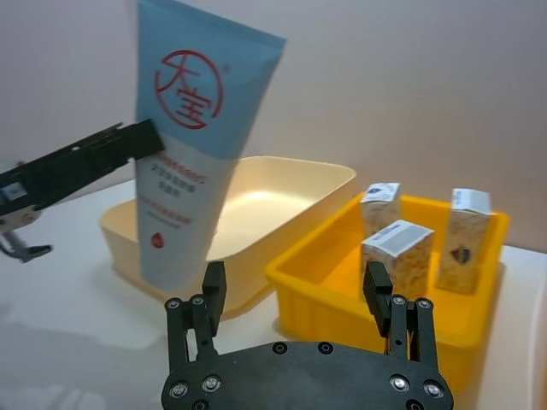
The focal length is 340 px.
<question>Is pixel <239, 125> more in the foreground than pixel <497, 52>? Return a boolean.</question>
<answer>true</answer>
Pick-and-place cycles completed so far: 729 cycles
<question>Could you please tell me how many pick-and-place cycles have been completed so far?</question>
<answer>So far, 729 cycles have been completed.</answer>
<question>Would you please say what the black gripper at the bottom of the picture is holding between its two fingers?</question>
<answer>Nothing; it's empty.</answer>
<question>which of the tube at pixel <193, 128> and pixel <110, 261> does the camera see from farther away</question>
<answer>Pixel <110, 261>, it's more distant.</answer>
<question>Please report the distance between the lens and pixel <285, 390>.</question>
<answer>The depth is 10.8 centimeters.</answer>
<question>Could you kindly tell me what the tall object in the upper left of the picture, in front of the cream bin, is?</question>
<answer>It is a light blue and white squeeze tube with red and dark printing.</answer>
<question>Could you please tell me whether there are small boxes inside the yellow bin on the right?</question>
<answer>Yes, there are.</answer>
